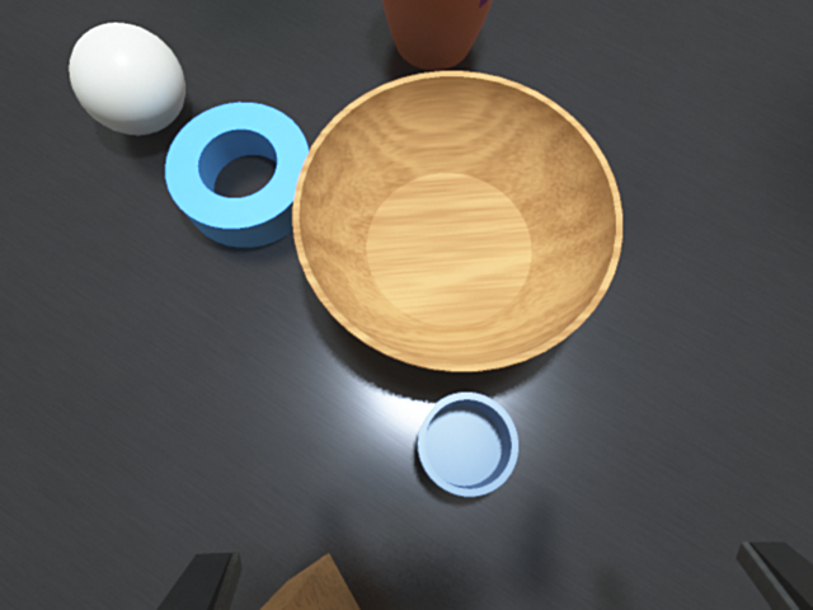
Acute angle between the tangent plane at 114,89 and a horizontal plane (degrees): 49 degrees
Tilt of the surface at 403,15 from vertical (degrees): 6 degrees
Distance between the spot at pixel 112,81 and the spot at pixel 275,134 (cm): 6 centimeters
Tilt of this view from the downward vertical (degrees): 17 degrees
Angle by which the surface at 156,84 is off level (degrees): 64 degrees
